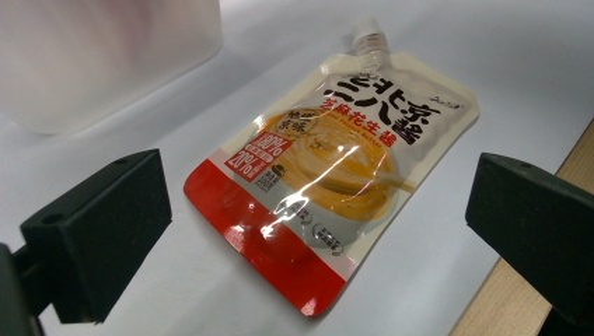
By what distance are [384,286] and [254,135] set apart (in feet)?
0.327

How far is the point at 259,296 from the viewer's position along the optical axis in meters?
0.131

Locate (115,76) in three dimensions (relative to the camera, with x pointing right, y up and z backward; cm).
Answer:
(-10.1, 5.1, -16.8)

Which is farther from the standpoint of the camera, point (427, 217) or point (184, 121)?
point (184, 121)

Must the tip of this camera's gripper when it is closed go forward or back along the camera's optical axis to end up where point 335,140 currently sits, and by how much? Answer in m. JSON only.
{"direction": "forward", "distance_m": 0.040}

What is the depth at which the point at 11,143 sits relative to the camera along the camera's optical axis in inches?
6.78

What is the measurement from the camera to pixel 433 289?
132 mm

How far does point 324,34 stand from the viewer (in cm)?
22.3

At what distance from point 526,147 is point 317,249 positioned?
0.137 metres

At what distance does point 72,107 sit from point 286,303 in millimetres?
153

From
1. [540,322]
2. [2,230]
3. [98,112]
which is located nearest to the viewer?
[540,322]

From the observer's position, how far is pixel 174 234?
0.144 metres

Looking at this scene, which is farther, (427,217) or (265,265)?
(427,217)

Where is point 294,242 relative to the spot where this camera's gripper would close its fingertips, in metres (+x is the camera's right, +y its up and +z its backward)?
(-0.011, -0.030, -0.018)

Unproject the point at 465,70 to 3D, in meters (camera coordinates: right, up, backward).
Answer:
(0.115, 0.066, -0.206)

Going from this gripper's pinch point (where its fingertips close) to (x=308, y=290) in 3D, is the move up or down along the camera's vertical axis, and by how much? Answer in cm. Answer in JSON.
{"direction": "down", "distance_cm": 4.8}

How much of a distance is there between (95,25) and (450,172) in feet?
0.631

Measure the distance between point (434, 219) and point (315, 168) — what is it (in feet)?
0.210

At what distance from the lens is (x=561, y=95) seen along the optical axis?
0.633ft

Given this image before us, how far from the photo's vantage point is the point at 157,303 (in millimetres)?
129

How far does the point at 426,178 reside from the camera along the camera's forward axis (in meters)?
0.160

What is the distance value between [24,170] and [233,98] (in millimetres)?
120

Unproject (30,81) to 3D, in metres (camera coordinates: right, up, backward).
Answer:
(-0.126, 0.041, -0.142)

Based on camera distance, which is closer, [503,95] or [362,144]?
[362,144]

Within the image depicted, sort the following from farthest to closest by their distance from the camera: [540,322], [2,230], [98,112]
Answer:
[98,112], [2,230], [540,322]

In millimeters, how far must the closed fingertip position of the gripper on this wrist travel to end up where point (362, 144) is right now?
46

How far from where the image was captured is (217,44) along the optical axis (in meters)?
0.210
